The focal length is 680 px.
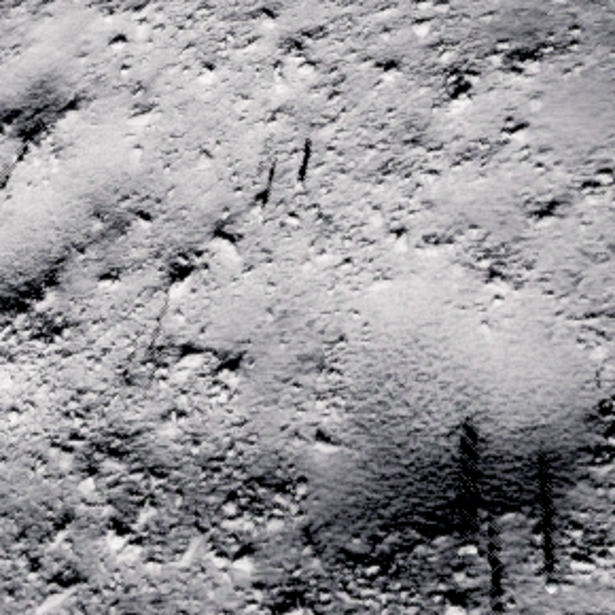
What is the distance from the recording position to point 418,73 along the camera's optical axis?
2.83m

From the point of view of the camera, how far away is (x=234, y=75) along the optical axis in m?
3.24

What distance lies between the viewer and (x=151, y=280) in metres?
2.96

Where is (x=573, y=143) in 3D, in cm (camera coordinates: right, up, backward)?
(93, 55, -244)

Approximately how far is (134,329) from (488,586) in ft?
5.77

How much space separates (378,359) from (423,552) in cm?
69

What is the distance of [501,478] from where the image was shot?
2.06 metres

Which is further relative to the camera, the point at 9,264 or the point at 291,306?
the point at 9,264

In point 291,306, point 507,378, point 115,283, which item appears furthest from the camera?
point 115,283

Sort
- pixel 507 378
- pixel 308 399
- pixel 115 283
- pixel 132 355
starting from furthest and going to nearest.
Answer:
pixel 115 283
pixel 132 355
pixel 308 399
pixel 507 378

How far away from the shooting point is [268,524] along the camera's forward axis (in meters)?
2.26

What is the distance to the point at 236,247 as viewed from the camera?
2.85 meters

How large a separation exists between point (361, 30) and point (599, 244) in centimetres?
142

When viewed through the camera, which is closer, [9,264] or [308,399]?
[308,399]

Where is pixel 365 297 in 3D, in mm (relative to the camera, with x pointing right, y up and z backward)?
(217, 18, -2520)

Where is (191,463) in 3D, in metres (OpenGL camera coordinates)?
(-0.44, -0.60, -2.52)

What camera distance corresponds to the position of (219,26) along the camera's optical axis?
3407 millimetres

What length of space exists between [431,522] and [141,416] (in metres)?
1.26

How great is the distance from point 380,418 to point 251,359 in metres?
0.58

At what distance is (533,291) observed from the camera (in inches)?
89.8

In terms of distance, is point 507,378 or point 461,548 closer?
point 461,548

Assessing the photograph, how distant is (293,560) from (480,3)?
2.29 meters

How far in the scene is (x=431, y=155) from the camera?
2654 mm
